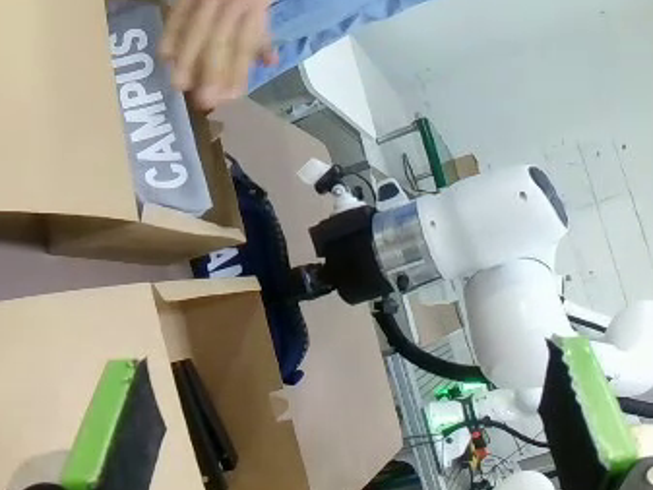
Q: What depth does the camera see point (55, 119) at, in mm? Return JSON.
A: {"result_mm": 414}
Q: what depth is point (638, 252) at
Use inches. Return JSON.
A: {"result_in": 131}
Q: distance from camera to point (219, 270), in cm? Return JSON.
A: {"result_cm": 72}
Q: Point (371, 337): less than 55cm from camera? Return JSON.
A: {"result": false}
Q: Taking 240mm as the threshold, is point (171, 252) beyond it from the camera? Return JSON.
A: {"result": true}
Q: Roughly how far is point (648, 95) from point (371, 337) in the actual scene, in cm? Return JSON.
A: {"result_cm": 283}
